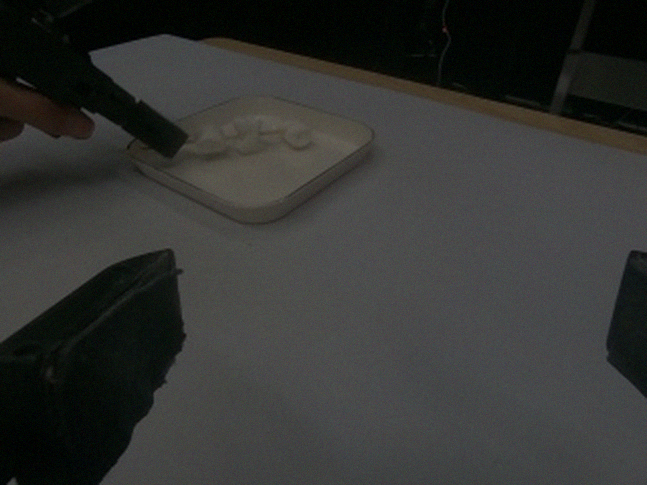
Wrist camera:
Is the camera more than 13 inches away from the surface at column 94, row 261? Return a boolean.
false
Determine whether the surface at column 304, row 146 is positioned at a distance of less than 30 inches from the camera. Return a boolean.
true
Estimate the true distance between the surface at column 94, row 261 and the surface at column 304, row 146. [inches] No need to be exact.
7 inches
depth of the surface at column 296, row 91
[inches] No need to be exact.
19 inches
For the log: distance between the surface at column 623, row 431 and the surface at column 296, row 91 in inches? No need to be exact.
16 inches
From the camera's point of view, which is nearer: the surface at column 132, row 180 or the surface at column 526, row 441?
the surface at column 526, row 441
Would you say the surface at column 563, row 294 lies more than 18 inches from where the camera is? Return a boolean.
false
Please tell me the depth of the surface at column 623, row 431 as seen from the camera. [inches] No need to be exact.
7 inches
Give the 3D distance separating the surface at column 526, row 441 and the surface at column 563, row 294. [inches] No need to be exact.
4 inches
